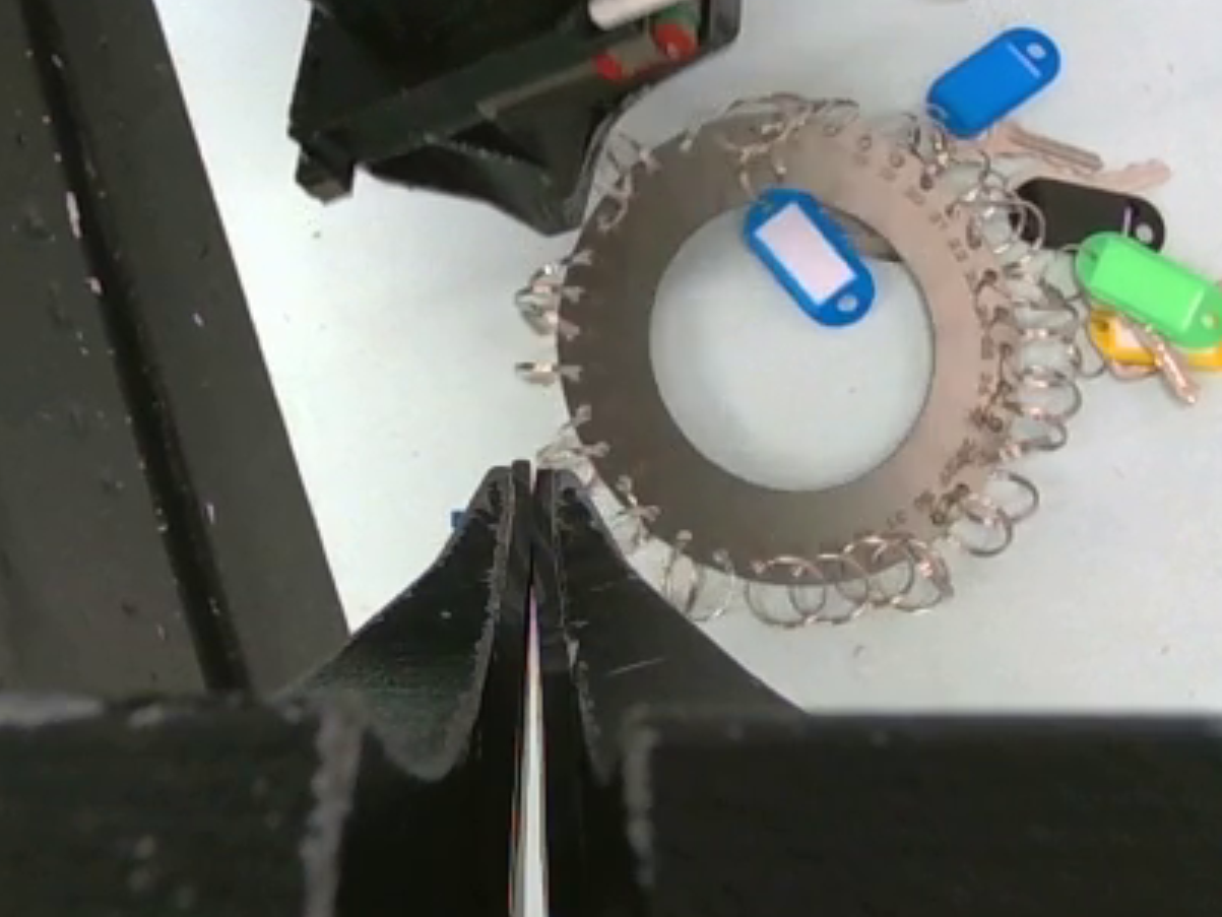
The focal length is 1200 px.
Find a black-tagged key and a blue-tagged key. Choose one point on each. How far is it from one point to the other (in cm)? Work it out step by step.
Black-tagged key: pixel (1074, 211), depth ≈ 36.9 cm
Blue-tagged key: pixel (796, 239), depth ≈ 36.2 cm
Gap in the image plane ≈ 8.8 cm
Depth gap = 36.9 - 36.2 = 0.7 cm
Distance = √(gap in the image plane² + depth gap²) = √(8.8² + 0.7²) = 8.8 cm
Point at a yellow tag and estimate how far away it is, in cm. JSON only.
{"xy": [1116, 339], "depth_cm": 36.0}
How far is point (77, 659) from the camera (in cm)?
33.7
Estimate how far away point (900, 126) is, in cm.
37.7
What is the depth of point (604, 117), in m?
0.28
